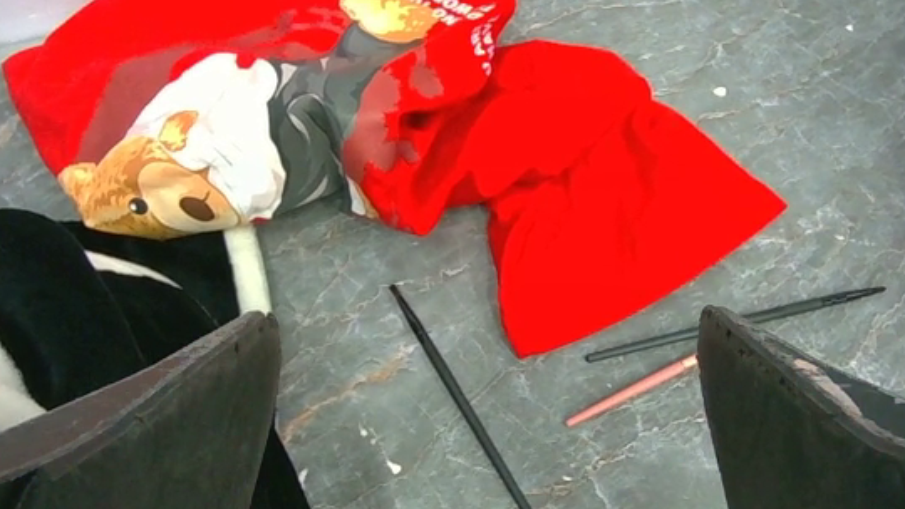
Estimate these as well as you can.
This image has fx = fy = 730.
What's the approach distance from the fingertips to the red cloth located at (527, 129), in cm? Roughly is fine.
The red cloth located at (527, 129): 21 centimetres.
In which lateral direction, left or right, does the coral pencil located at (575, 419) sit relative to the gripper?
For the coral pencil located at (575, 419), it's right.
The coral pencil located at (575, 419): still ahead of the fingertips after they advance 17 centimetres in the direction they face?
no
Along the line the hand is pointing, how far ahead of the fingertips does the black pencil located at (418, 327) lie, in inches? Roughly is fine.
Roughly 5 inches.
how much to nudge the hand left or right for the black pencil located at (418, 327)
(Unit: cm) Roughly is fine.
Around 4 centimetres left.
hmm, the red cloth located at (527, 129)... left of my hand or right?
For the red cloth located at (527, 129), it's right.
